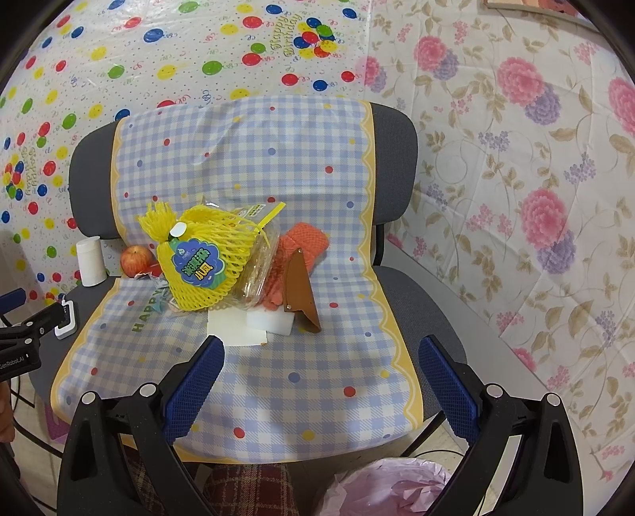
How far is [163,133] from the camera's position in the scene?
1.168 ft

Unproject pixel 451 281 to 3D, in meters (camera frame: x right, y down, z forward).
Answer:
(0.329, 0.027, 0.553)

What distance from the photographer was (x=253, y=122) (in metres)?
0.401

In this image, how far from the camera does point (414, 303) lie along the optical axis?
0.425 metres

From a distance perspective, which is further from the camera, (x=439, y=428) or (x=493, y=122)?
(x=439, y=428)

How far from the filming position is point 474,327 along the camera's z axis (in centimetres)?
50.2

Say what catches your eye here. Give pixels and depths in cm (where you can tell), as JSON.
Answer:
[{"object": "clear plastic pack", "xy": [258, 270]}, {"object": "white paper sheet", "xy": [234, 332], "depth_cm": 34.0}, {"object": "white foam block", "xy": [270, 318], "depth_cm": 34.5}, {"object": "pink-lined bin", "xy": [388, 488]}, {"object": "yellow foam net", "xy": [206, 262]}]

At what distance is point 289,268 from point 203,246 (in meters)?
0.163

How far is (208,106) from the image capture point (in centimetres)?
36.0

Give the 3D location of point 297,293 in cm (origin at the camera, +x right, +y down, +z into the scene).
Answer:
(-3.5, 3.4, 36.8)

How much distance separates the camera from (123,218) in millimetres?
404

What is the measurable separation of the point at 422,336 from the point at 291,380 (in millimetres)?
215

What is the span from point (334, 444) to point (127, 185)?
0.593 metres

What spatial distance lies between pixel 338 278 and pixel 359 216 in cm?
13.8

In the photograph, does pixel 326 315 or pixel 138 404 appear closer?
pixel 138 404

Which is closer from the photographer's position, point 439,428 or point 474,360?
point 474,360

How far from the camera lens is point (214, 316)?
0.353 m

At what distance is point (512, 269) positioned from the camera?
15.30 inches
